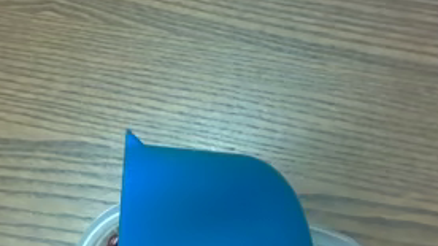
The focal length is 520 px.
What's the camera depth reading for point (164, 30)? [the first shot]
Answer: Estimated at 339 millimeters.
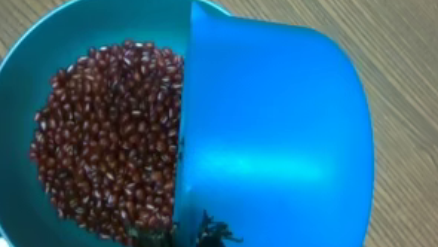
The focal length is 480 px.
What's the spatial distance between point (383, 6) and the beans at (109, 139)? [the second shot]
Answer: It comes to 246 millimeters.
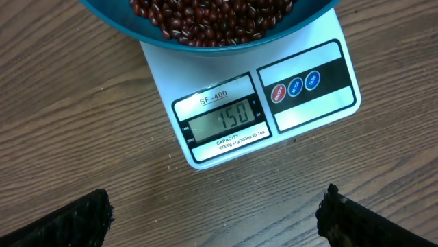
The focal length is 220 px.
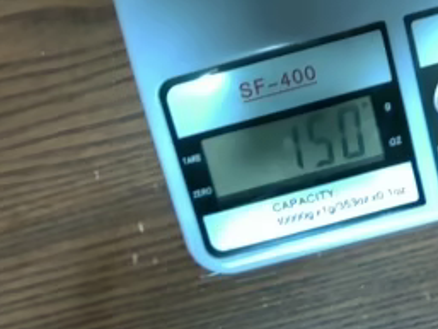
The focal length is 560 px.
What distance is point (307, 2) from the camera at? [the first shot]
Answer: Close to 343 millimeters.
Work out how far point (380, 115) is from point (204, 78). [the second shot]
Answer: It comes to 312 millimeters.
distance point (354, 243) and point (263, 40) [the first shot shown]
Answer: Approximately 144 millimeters.
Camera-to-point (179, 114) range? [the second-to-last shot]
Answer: 181 millimeters or so.
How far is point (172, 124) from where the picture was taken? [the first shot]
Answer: 329 millimeters or so.
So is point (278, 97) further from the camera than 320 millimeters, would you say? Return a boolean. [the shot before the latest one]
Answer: false
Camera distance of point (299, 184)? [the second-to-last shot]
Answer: I'd say 199 millimeters.
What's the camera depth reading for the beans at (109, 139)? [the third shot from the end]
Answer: Approximately 297 millimeters.
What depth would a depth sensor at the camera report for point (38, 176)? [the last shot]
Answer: Close to 193 millimeters.
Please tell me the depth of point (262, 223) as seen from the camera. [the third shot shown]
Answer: 201 millimeters.
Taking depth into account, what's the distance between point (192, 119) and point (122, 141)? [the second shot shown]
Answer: Close to 209 millimeters.
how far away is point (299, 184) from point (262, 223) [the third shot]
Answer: Somewhere around 49 millimeters.
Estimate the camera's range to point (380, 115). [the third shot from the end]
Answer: I'd say 385 millimeters.
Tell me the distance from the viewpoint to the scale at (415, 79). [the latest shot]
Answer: Around 156 millimeters.
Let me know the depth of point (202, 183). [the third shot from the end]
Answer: 95 millimeters, roughly.
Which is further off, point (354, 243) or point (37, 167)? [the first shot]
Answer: Looks like point (37, 167).
